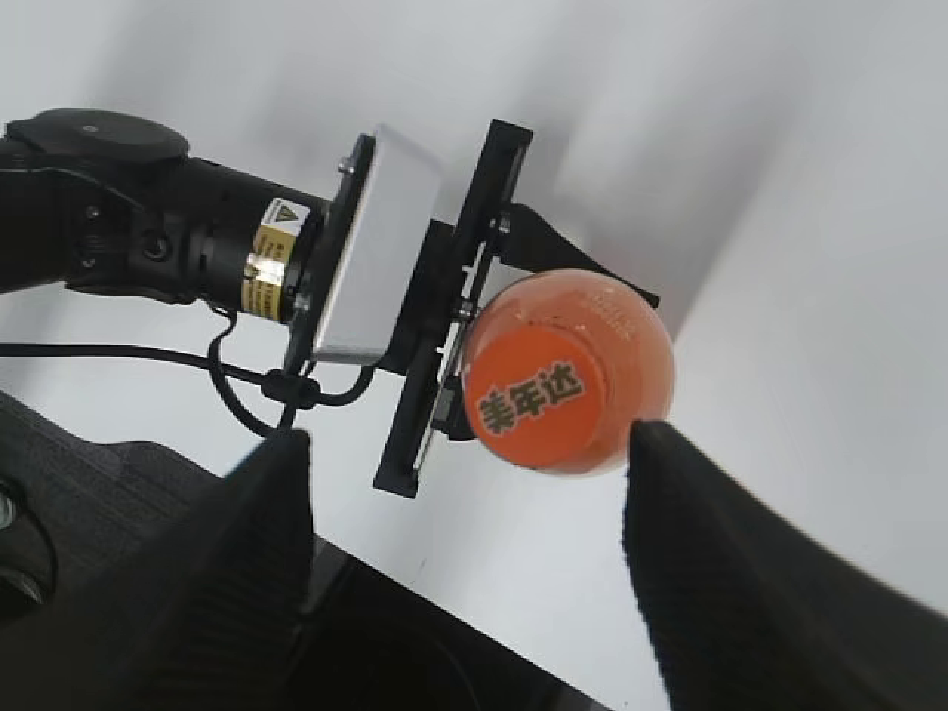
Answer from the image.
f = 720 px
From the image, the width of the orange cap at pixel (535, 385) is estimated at 30mm.
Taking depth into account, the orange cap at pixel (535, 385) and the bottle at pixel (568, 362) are 8mm apart.
